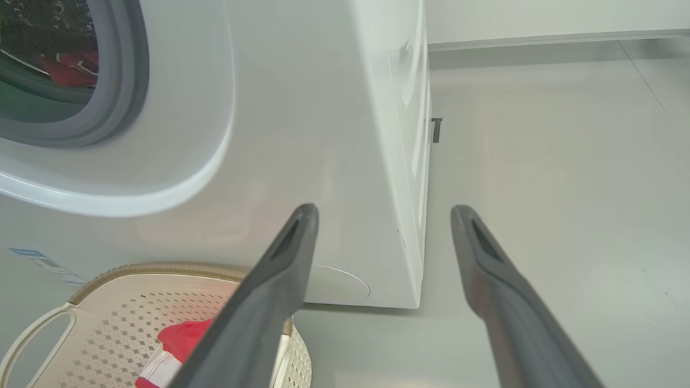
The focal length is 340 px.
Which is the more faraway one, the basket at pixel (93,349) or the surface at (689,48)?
The surface at (689,48).
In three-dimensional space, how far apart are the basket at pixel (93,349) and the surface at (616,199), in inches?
29.6 inches.
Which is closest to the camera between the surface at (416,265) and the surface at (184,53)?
The surface at (184,53).
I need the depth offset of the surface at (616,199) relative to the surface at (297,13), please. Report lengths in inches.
12.6 inches.
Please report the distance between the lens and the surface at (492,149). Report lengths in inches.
25.6 inches.
